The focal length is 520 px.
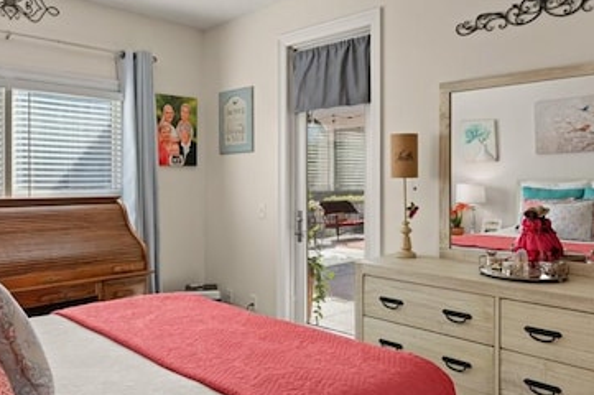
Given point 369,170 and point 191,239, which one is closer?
point 369,170

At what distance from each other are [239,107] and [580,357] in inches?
114

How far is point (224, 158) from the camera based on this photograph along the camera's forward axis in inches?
169

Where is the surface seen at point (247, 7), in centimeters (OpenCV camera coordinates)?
(-38, -142, 389)

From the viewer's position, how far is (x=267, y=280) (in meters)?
3.97

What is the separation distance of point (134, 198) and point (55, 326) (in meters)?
1.87

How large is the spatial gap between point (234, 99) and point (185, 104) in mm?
426

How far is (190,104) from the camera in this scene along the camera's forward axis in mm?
4292

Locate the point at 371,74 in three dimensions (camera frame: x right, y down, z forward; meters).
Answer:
(0.46, -0.78, 3.37)

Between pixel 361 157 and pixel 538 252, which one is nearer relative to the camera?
pixel 538 252

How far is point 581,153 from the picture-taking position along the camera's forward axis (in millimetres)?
2545

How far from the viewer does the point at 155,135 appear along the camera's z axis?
3917 mm

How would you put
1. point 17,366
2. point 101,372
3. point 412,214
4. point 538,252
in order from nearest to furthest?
point 17,366
point 101,372
point 538,252
point 412,214

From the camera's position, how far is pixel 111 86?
3.79 meters

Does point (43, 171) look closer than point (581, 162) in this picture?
No

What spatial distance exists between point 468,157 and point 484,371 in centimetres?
111

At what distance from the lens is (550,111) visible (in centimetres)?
263

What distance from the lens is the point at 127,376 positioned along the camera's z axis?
1517 millimetres

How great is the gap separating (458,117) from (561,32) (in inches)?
24.4

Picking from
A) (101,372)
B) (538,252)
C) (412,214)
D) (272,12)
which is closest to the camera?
(101,372)

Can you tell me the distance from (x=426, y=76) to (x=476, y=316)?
1.41 metres

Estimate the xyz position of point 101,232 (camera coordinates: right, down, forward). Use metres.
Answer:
(-1.27, 0.23, 3.28)

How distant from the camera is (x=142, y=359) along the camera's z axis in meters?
1.66
